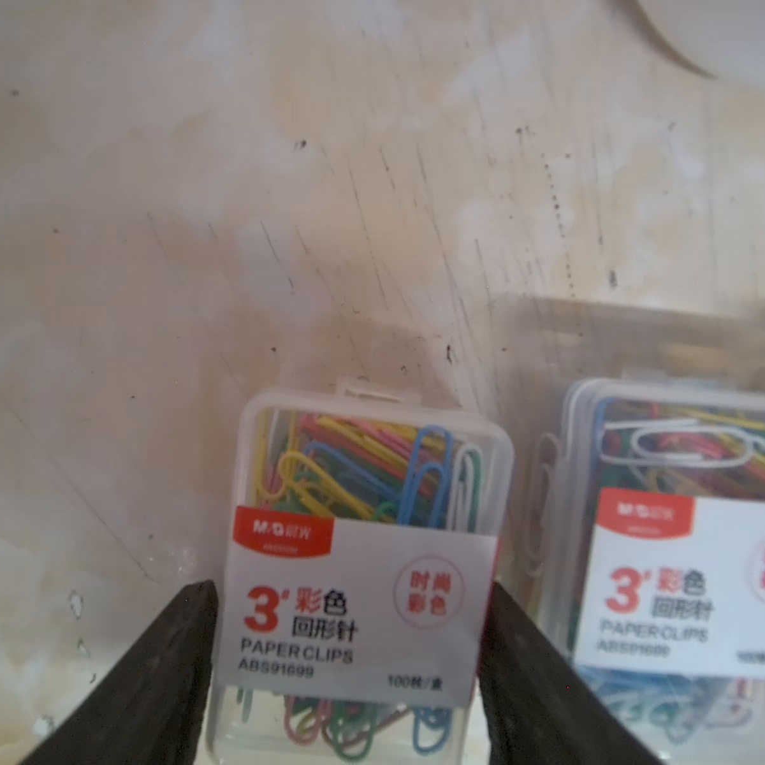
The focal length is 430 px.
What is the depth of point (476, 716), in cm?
10.5
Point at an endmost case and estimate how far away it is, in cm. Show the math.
Location: (364, 530)
Endpoints: (225, 566), (487, 595)
Apparent span = sqrt((487 - 225)^2 + (595 - 566)^2) = 264 px
True span: about 4.6 cm
Depth = focal length * true span / apparent span = 430 * 4.6 / 264 = 7.5 cm
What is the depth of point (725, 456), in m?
0.077
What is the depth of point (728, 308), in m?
0.096
